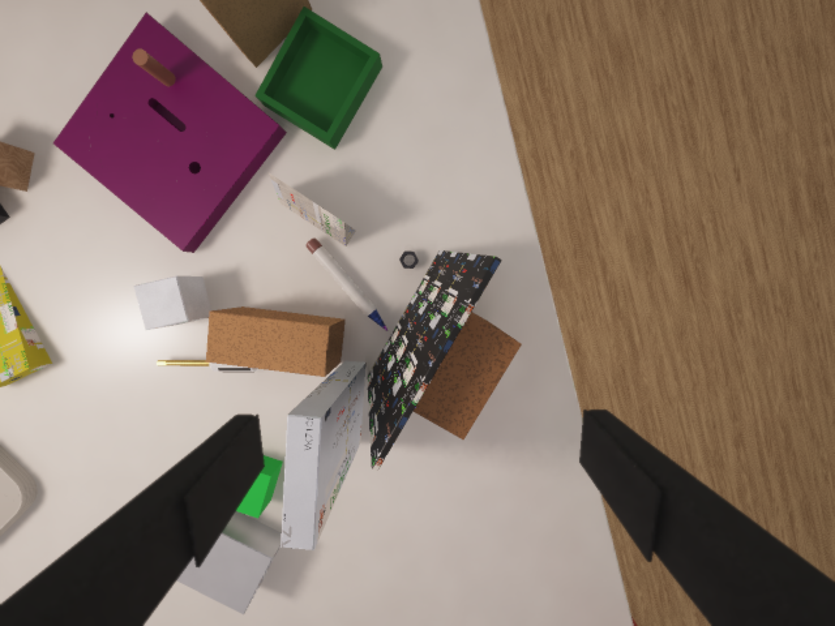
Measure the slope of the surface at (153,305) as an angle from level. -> approximately 0 deg
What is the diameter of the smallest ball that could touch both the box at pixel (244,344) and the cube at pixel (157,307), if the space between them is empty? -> approximately 1.1 inches
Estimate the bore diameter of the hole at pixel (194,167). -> approximately 0.4 inches
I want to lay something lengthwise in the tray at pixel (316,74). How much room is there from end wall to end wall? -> approximately 3.0 inches
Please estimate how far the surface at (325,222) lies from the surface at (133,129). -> approximately 7.8 inches
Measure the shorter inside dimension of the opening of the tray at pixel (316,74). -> approximately 2.6 inches
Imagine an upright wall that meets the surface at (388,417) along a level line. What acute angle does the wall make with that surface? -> approximately 12 deg
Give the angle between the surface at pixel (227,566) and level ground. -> approximately 0 deg
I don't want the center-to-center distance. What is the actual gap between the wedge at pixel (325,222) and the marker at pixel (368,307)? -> approximately 0.4 inches
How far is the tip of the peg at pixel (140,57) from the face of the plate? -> approximately 1.4 inches
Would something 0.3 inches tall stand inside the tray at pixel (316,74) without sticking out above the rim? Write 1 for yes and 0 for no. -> 1
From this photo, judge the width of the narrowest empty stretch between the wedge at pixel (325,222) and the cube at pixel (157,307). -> approximately 4.2 inches
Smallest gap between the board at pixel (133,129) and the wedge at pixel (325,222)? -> approximately 1.4 inches
